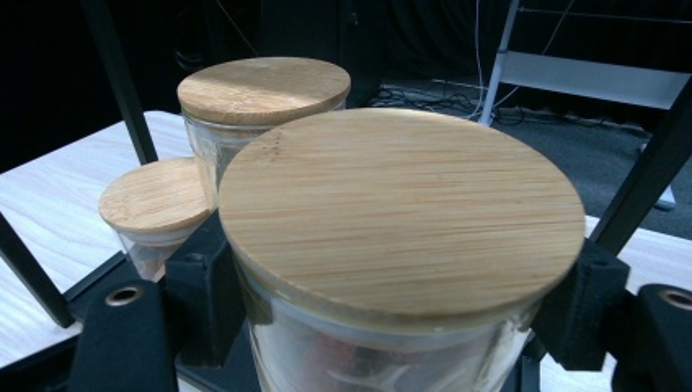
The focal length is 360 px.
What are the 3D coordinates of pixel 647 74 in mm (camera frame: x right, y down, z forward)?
(1251, -507, 1454)

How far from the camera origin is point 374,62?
1.962 m

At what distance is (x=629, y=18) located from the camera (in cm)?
146.0

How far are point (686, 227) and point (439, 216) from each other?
1690 mm

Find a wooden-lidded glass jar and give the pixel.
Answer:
[400,245]

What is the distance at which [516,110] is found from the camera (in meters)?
1.955

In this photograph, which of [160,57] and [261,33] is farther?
[261,33]

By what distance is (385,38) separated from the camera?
79.19 inches

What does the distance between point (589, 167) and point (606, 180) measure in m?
0.098

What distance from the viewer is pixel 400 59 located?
208.5 cm

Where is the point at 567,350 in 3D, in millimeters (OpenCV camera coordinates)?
(45, 31, 71)

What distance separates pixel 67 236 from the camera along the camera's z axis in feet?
1.020

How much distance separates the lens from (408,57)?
81.21 inches

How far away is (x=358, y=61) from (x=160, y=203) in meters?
1.685

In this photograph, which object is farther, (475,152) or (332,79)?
(332,79)

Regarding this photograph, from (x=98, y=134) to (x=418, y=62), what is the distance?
1899 millimetres

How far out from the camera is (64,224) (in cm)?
32.2

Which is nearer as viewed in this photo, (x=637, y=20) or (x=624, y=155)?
(x=637, y=20)
